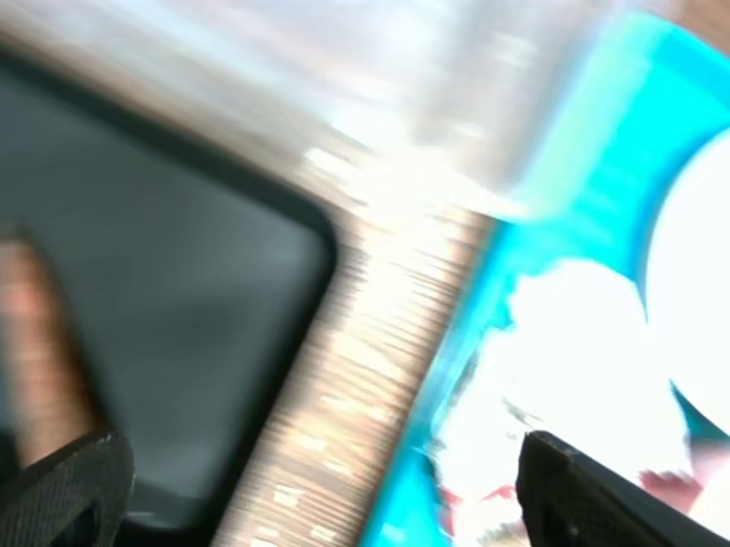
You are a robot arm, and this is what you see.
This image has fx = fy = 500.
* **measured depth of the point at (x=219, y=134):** 0.236 m
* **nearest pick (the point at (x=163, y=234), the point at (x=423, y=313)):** the point at (x=163, y=234)
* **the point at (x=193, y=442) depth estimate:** 0.237 m
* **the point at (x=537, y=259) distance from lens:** 0.281 m
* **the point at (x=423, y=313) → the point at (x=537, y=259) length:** 0.072 m
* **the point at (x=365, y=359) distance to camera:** 0.260 m
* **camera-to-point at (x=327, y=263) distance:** 0.252 m
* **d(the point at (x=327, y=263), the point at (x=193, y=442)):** 0.111 m
